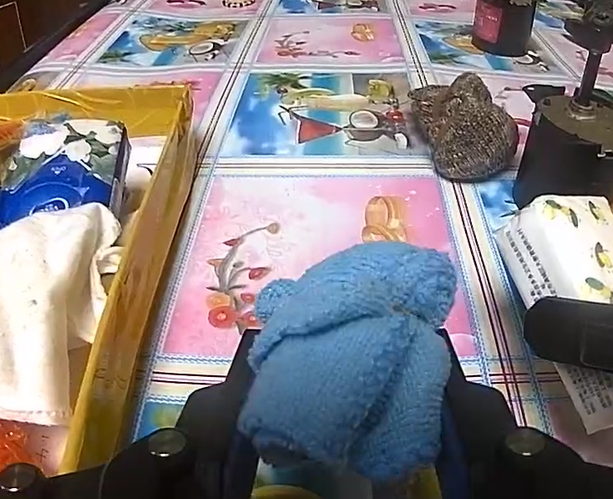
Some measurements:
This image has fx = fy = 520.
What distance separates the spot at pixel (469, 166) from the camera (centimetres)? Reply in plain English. The depth of the spot at pixel (469, 166) is 26.6 cm.
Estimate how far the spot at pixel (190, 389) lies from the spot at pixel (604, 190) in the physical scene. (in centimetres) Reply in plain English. The real-world distance between the spot at pixel (604, 190) and the spot at pixel (190, 389) is approximately 21.0 cm.
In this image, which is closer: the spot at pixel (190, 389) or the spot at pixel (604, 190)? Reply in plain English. Of the spot at pixel (190, 389) and the spot at pixel (604, 190), nearest the camera position is the spot at pixel (190, 389).
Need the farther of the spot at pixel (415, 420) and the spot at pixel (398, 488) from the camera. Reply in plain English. When the spot at pixel (415, 420) and the spot at pixel (398, 488) are compared by camera distance, the farther is the spot at pixel (398, 488).
